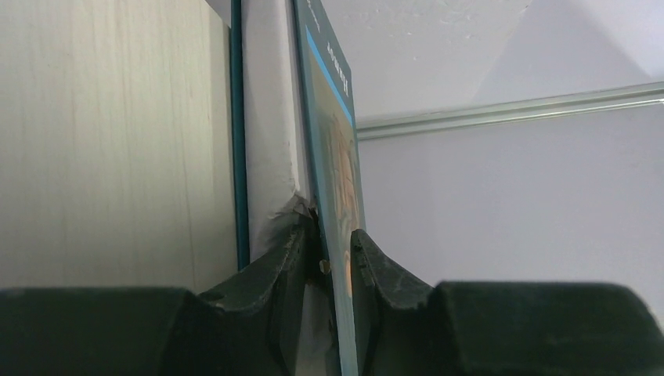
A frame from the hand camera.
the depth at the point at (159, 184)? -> 3.9 inches
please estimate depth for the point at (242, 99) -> 6.0 inches
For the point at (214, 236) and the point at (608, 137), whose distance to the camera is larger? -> the point at (608, 137)
